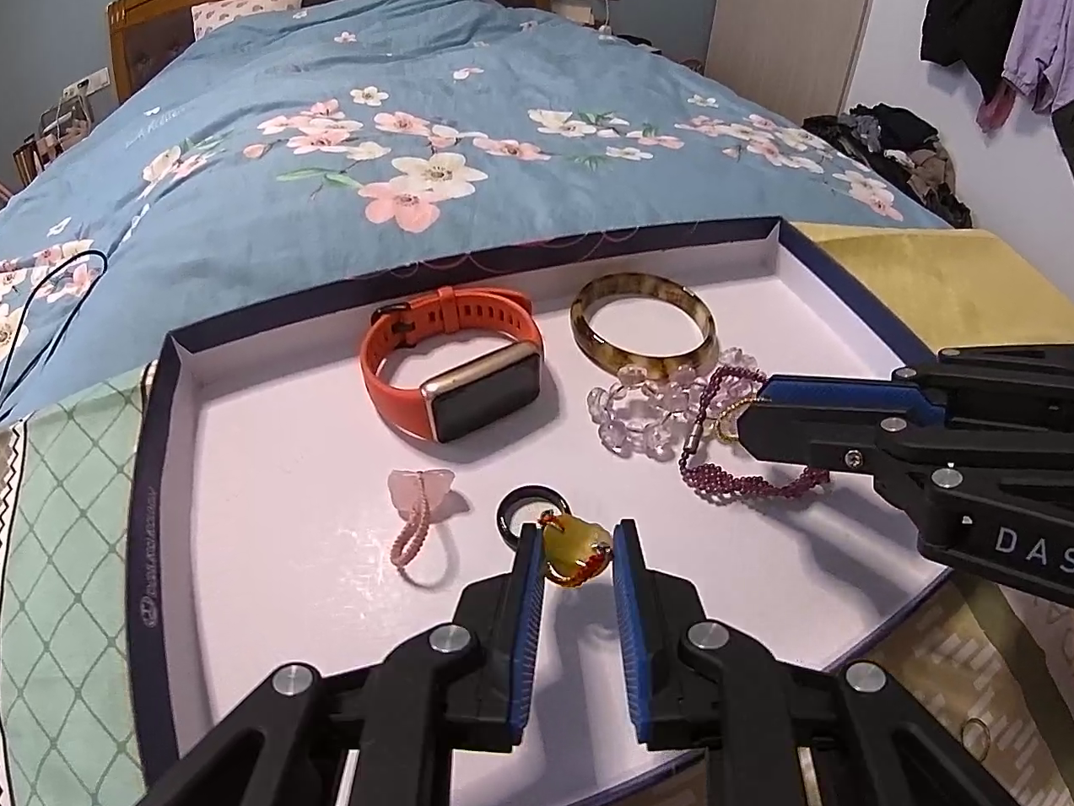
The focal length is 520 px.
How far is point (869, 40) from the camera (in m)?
1.29
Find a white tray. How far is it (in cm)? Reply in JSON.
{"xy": [258, 453], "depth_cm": 15.9}
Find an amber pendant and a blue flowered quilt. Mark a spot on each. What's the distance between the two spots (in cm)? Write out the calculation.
Amber pendant: pixel (574, 548), depth ≈ 12.2 cm
Blue flowered quilt: pixel (402, 141), depth ≈ 49.4 cm
Offset across the image ≈ 37.4 cm
Depth offset = 49.4 - 12.2 = 37.2 cm
Distance = √(offset across the image² + depth offset²) = √(37.4² + 37.2²) = 52.8 cm
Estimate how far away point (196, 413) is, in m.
0.17
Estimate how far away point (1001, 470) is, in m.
0.08
